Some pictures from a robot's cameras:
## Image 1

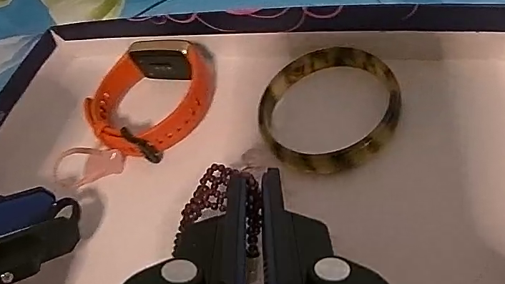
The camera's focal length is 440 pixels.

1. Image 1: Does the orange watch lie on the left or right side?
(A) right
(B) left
B
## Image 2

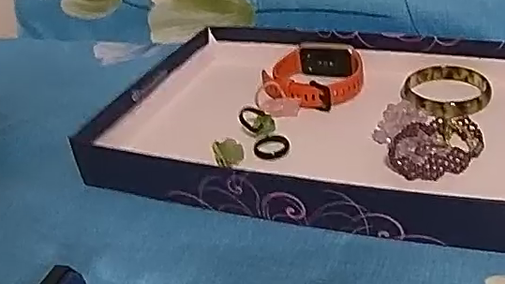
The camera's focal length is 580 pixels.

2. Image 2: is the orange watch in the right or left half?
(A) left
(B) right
B
